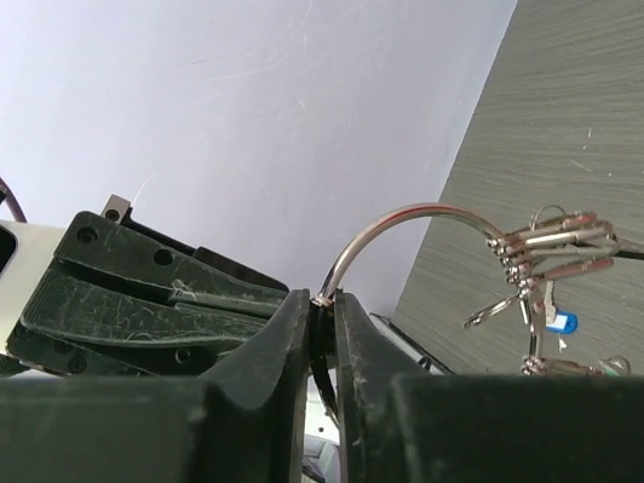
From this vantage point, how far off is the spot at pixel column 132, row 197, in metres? 0.687 m
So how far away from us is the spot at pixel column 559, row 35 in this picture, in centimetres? 63.4 cm
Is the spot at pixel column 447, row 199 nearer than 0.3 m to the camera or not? No
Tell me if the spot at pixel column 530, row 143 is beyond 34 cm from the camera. Yes
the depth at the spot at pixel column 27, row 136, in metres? 0.631 m
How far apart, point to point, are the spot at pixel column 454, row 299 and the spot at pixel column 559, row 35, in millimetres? 386 mm
